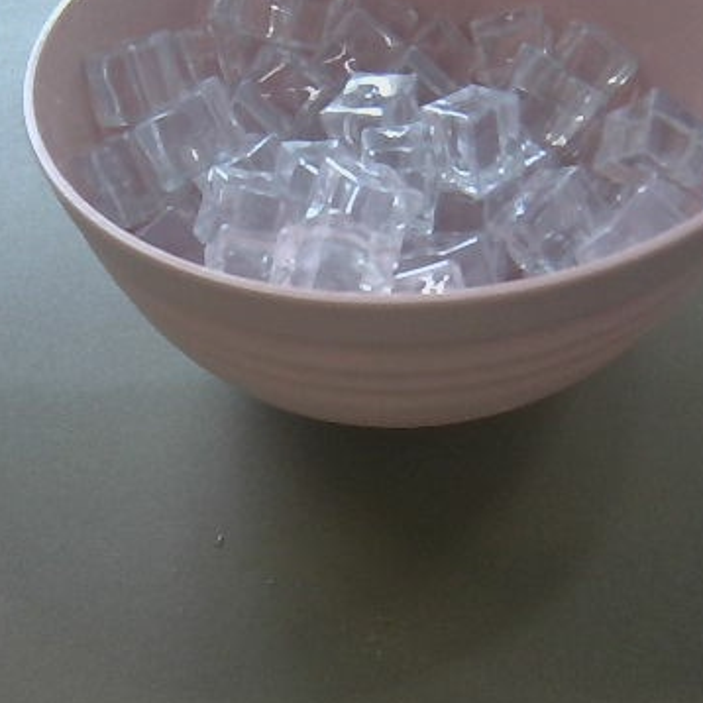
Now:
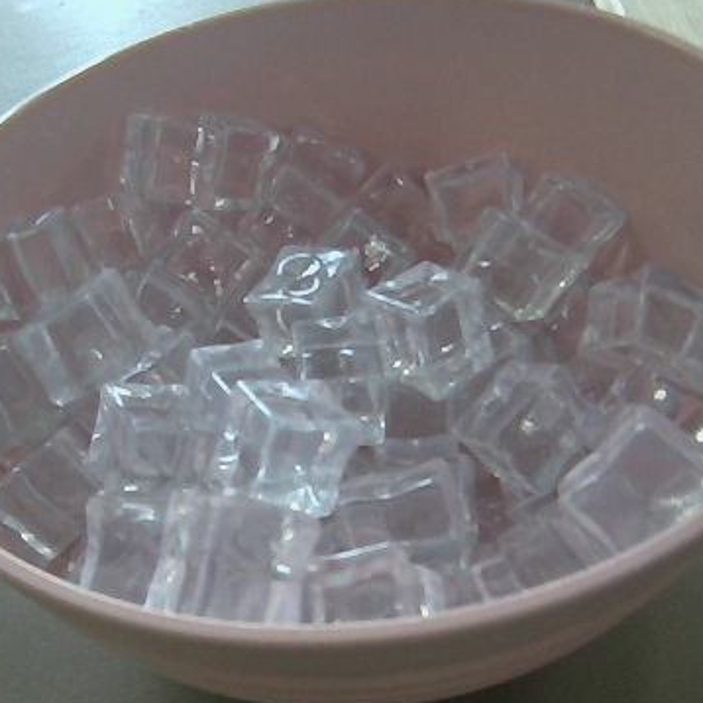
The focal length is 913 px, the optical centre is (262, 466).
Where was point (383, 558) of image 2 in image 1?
[445, 272]
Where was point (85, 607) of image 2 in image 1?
[218, 282]
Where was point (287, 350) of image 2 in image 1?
[356, 152]
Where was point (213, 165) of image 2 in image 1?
[290, 9]
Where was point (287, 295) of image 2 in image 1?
[356, 109]
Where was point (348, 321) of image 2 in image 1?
[407, 131]
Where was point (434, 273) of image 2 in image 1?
[480, 92]
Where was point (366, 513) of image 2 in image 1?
[423, 264]
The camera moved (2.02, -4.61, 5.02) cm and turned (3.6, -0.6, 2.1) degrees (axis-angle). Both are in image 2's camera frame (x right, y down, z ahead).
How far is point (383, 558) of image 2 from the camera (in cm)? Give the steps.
In image 1: (445, 272)
Lens distortion: small
Corrected for the turn = (445, 272) rotated by (-3.6, 0.6, -2.1) degrees = (447, 324)
Parallax in y = 324 - 558 = -234 px
Pixels from centre = 324 - 466 = -142 px
Depth = (focal length * move down - pixels from centre * move ahead) / parallax = (913 * (-4.61) - (-142) * 5.02) / (-234) = (-4208.93 - (-712.84)) / (-234) = -3496.09 / (-234) = 14.9 cm
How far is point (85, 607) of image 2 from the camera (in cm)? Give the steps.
In image 1: (218, 282)
Lens distortion: small
Corrected for the turn = (218, 282) rotated by (-3.6, 0.6, -2.1) degrees = (222, 343)
Parallax in y = 343 - 607 = -264 px
Pixels from centre = 343 - 466 = -123 px
Depth = (focal length * move down - pixels from centre * move ahead) / parallax = (913 * (-4.61) - (-123) * 5.02) / (-264) = (-4208.93 - (-617.46)) / (-264) = -3591.47 / (-264) = 13.6 cm
